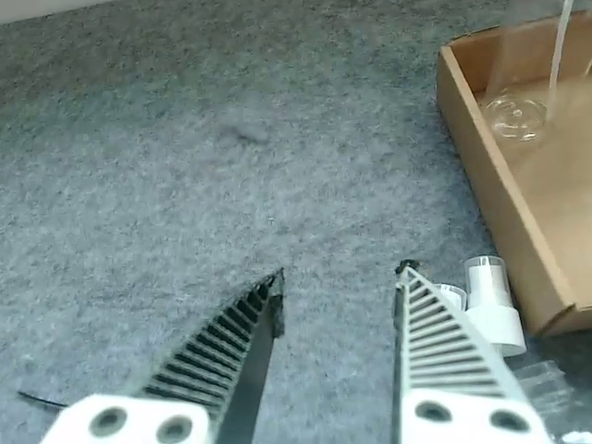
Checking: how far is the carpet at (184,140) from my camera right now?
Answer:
Approx. 0.286 m
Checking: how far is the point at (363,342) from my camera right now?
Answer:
Approx. 0.200 m
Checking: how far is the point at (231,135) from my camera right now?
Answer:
Approx. 0.281 m
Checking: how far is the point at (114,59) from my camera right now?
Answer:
Approx. 0.344 m
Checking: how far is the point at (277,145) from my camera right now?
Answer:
Approx. 0.269 m
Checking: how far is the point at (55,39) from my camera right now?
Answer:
Approx. 0.375 m
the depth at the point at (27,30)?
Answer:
Approx. 0.390 m
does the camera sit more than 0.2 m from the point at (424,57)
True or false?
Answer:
True
